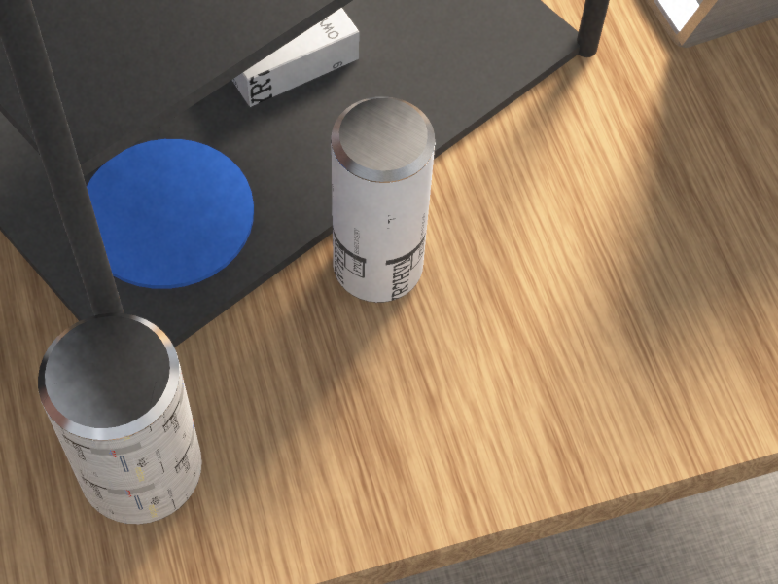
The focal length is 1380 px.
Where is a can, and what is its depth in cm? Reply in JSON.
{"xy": [380, 197], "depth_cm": 70.1}
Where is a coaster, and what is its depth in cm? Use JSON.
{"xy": [170, 212], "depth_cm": 81.5}
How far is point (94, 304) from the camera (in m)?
0.684
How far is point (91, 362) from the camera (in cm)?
64.5
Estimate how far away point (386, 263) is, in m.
0.760
